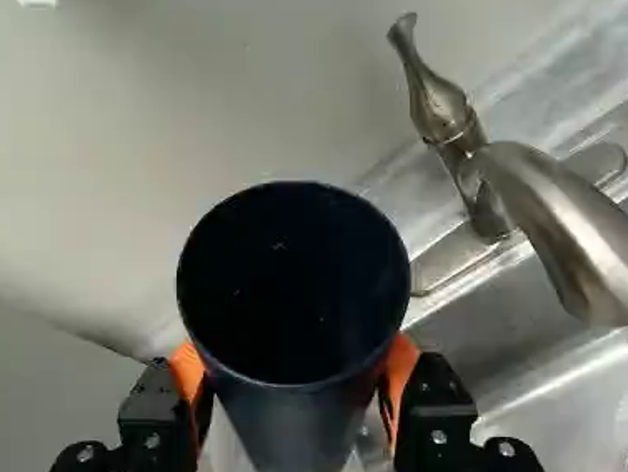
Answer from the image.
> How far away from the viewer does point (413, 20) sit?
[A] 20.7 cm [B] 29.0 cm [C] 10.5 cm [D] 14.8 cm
B
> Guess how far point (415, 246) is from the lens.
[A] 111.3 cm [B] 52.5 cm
B
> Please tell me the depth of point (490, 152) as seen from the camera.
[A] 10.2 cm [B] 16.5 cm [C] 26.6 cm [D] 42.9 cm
C
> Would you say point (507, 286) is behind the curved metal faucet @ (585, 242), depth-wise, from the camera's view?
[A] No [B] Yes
B
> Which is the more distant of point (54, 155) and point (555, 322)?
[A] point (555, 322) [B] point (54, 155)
A
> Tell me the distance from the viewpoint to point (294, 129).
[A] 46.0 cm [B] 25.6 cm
A
